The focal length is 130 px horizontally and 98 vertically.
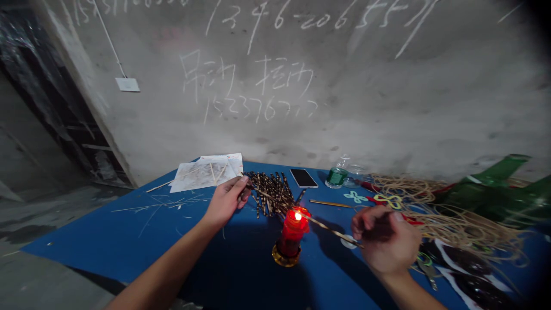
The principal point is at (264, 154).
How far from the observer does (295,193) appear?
48.2 cm

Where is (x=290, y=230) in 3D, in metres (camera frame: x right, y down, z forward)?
(0.042, 0.163, 0.218)

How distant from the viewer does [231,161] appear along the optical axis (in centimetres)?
75.0

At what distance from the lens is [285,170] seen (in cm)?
67.2

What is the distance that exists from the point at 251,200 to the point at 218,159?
16.14 inches

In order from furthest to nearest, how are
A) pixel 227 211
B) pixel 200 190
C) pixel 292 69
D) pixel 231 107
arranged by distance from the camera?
pixel 231 107, pixel 292 69, pixel 200 190, pixel 227 211

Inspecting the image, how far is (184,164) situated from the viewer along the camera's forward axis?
26.27 inches

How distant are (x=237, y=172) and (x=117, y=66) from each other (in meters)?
0.86

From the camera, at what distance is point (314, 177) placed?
0.61 metres

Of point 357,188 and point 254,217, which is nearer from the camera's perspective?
point 254,217

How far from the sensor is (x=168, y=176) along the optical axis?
0.56 meters

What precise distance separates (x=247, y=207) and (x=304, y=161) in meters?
0.45

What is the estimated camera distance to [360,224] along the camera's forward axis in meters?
0.21

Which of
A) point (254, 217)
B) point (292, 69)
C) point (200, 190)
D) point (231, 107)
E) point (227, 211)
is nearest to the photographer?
point (227, 211)

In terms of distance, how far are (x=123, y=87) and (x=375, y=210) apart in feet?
3.76

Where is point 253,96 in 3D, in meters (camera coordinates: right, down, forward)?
(-0.047, -0.350, 0.607)

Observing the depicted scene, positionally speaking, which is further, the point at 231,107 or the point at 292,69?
the point at 231,107

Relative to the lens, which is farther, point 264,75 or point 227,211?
point 264,75

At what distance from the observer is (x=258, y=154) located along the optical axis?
30.14 inches

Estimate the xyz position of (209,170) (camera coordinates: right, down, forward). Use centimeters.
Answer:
(-25.3, 9.7, 61.9)

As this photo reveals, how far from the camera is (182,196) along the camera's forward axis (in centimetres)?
43.9

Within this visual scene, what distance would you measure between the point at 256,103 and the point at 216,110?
211mm

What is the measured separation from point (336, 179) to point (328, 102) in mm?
421
